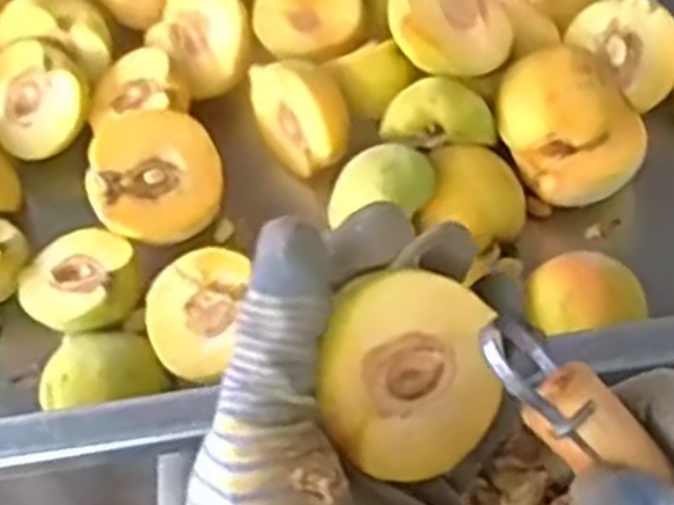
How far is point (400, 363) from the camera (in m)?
0.303
